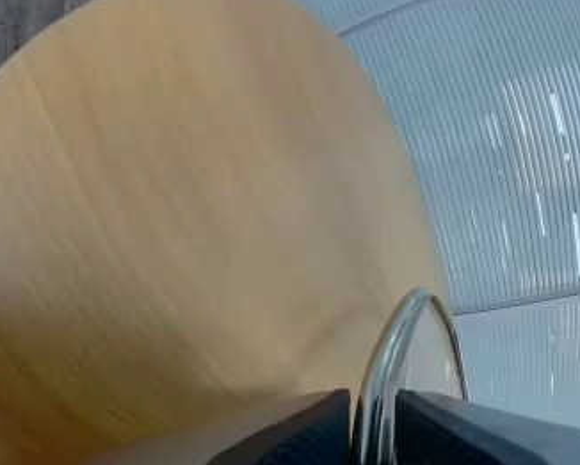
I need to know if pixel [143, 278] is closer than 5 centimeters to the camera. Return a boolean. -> False
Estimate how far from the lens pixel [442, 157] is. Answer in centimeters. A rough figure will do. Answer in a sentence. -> The estimated depth of pixel [442, 157] from the camera is 74 centimeters.
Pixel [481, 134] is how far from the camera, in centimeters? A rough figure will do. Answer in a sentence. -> Pixel [481, 134] has a depth from the camera of 66 centimeters.
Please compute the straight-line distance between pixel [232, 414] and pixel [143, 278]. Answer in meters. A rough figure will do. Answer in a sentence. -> The distance of pixel [232, 414] from pixel [143, 278] is about 0.07 meters.
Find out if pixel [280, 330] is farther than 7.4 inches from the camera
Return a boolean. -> False
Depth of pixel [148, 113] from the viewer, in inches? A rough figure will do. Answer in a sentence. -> From the lens, pixel [148, 113] is about 5 inches away.
